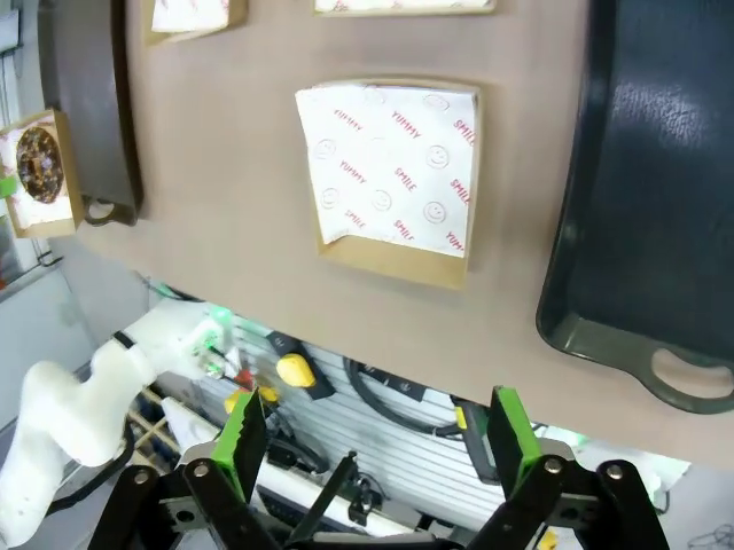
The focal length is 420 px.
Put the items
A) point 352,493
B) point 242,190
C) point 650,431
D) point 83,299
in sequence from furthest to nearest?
point 83,299
point 352,493
point 242,190
point 650,431

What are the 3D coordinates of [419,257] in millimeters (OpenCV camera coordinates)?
(37, -22, 328)

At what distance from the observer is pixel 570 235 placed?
25.2 centimetres

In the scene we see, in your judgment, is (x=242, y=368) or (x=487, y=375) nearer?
(x=487, y=375)

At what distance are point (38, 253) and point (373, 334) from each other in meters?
3.786

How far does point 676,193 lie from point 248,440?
0.273 m

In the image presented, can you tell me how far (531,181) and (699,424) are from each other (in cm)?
26.8

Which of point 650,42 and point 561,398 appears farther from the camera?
point 561,398

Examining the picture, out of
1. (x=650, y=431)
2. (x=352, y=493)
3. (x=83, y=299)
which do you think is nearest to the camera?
(x=650, y=431)

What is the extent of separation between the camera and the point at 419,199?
0.312 meters

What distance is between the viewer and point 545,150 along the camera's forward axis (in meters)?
0.250

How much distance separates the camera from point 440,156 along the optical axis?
285mm

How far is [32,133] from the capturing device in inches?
12.97

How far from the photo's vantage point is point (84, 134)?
47.7cm

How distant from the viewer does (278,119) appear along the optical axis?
336mm

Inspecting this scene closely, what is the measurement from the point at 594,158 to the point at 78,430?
0.744 metres

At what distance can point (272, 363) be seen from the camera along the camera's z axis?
749 mm

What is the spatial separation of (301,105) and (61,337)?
4.094m

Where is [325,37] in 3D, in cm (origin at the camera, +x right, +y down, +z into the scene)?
(-3.6, -19.1, 28.1)

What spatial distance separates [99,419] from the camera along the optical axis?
562 mm

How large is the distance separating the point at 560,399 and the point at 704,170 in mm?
227

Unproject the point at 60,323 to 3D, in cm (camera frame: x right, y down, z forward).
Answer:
(-289.2, 36.3, 308.4)

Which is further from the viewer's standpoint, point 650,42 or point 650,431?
point 650,431
